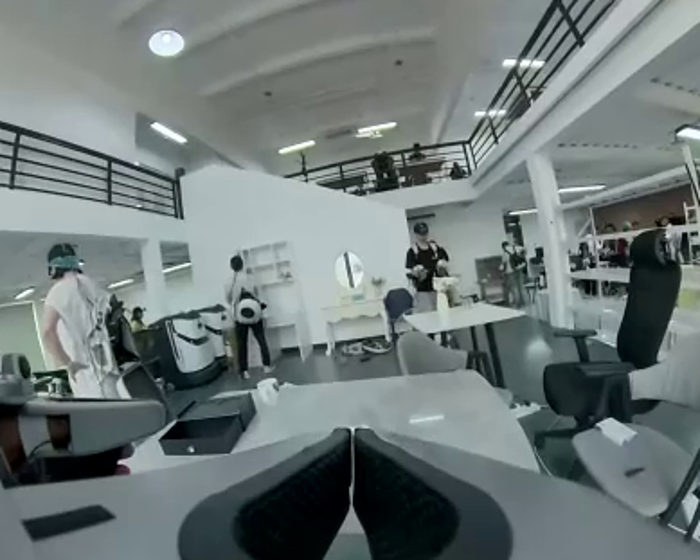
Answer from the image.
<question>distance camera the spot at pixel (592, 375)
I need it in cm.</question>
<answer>About 80.1 centimetres</answer>
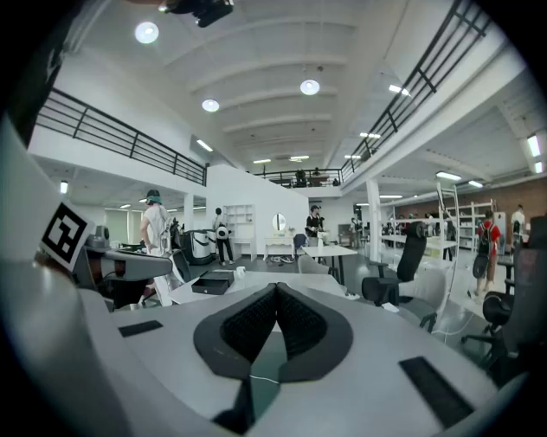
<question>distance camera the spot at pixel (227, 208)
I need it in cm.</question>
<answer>About 466.1 centimetres</answer>
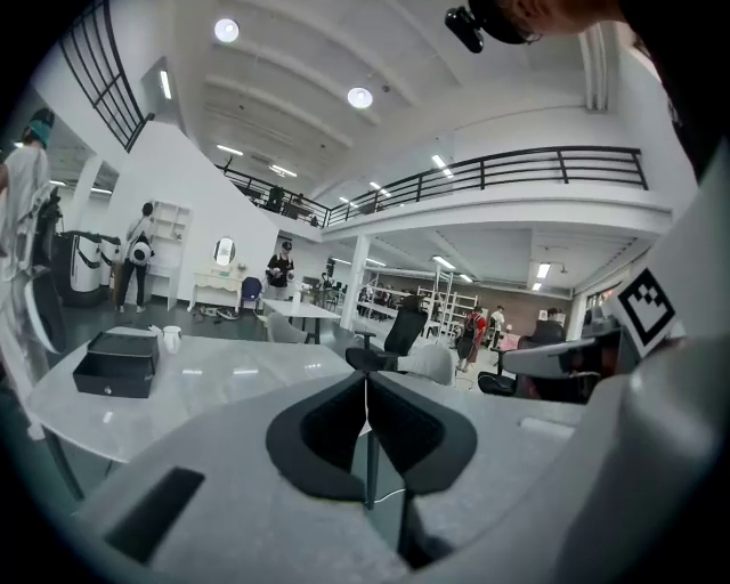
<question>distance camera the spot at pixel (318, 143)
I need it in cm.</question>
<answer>About 528.3 centimetres</answer>
